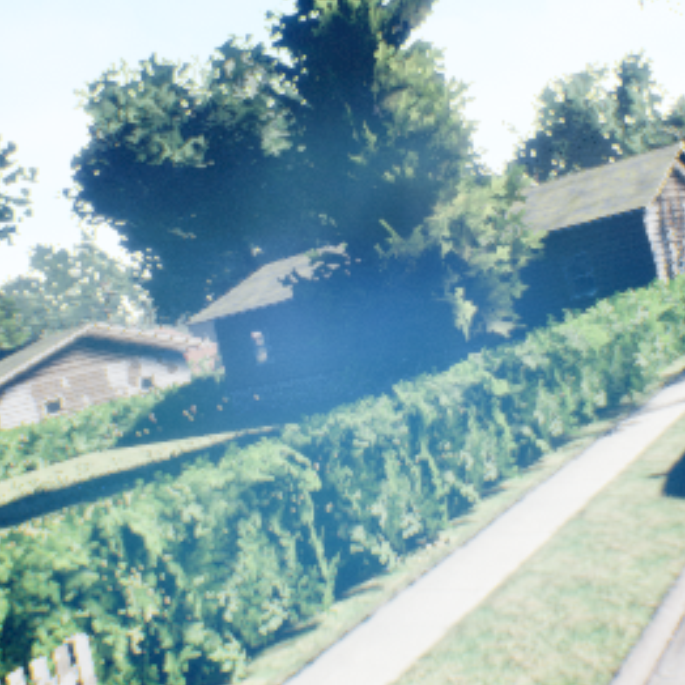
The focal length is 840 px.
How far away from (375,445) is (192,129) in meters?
46.1

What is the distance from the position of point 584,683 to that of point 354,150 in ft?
76.0

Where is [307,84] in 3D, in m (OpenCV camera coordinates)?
(-1.18, -8.88, 27.67)

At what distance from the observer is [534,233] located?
2773 cm

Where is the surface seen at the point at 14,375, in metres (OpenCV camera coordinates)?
(-15.09, 1.23, 39.69)

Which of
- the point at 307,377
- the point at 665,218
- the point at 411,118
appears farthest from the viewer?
the point at 307,377

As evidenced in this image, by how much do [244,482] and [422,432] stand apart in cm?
343

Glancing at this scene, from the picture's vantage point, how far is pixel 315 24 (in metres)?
26.3

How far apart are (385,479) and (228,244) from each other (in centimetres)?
4969

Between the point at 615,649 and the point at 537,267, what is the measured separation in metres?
23.1

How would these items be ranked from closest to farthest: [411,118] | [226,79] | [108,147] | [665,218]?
[411,118] → [665,218] → [108,147] → [226,79]

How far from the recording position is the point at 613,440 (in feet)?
49.0

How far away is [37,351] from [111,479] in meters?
16.9

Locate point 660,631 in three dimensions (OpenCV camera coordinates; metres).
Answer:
(2.71, 2.40, 7.38)

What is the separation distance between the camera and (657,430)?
14.9 metres

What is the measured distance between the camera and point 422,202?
88.9 feet

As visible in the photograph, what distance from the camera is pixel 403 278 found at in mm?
26260

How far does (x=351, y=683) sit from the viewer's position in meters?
7.95

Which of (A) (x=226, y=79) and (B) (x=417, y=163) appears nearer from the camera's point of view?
(B) (x=417, y=163)

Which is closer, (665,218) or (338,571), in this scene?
(338,571)

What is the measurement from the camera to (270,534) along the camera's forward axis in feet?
31.7

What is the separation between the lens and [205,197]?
168 ft

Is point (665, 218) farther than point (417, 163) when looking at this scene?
Yes
